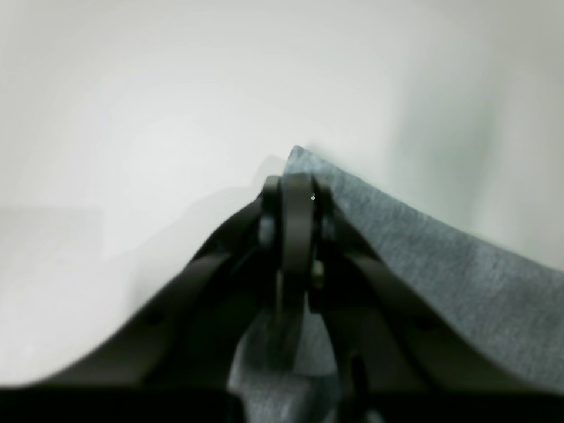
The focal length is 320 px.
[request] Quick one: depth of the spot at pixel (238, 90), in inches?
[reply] 6.0 in from the camera.
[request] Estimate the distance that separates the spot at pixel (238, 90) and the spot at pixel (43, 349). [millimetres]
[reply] Close to 136 mm.
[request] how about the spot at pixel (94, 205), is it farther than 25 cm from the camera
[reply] Nope
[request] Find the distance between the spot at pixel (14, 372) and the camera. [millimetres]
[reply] Roughly 126 mm.
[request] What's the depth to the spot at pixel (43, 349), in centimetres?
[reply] The spot at pixel (43, 349) sits about 12.8 cm away.
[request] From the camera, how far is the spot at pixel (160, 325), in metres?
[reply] I'd estimate 0.062 m.
